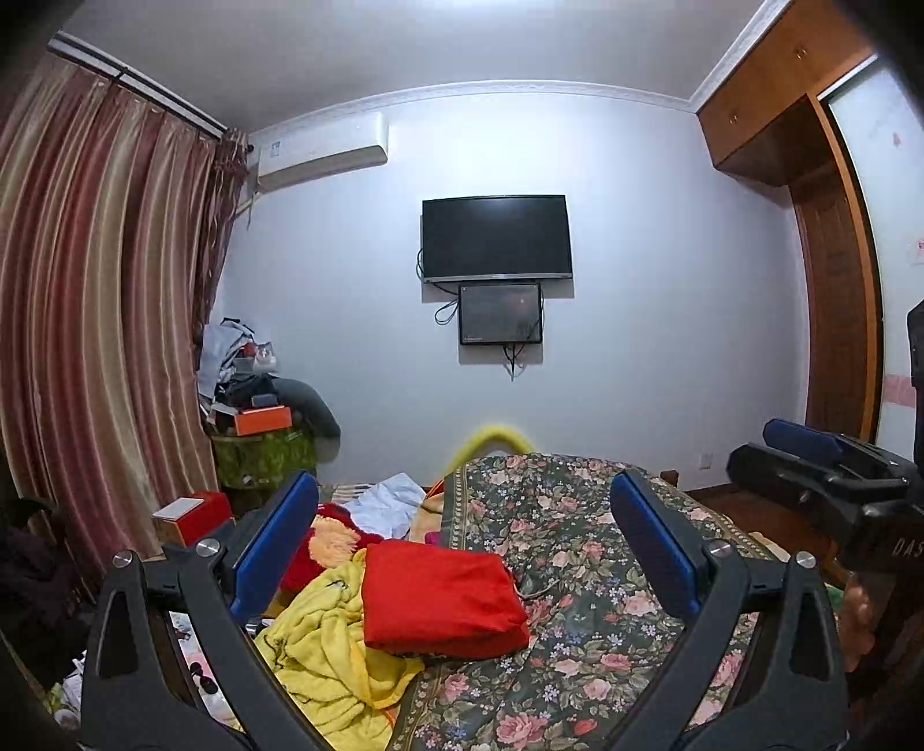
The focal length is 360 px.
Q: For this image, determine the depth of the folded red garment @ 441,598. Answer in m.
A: 0.46
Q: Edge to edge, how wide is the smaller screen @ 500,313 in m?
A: 0.40
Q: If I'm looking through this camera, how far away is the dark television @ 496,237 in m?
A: 1.67
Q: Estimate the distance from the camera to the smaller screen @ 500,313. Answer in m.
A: 1.70
